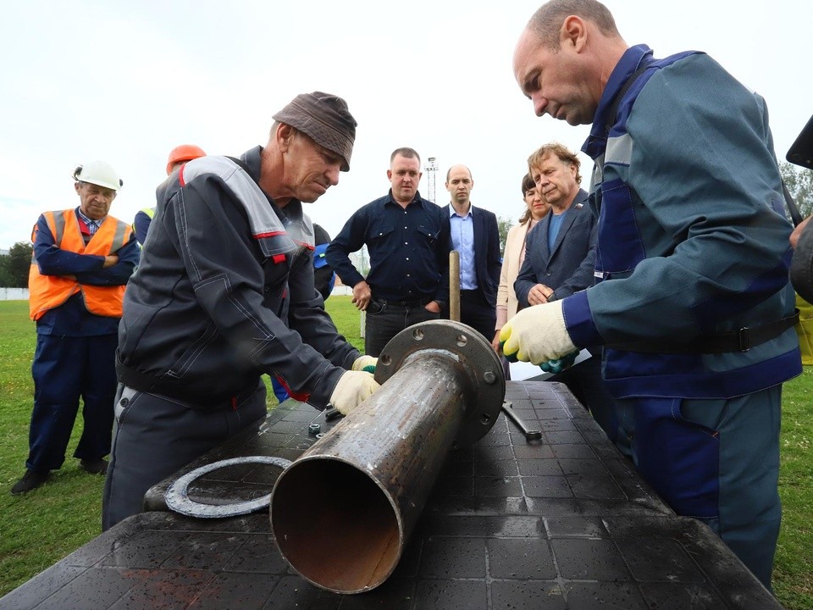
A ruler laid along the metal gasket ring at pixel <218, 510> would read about 0.26m.
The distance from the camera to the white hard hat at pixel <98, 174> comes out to 3.38m.
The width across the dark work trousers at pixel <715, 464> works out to 0.40m.
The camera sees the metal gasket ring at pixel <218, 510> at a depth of 1.24m.
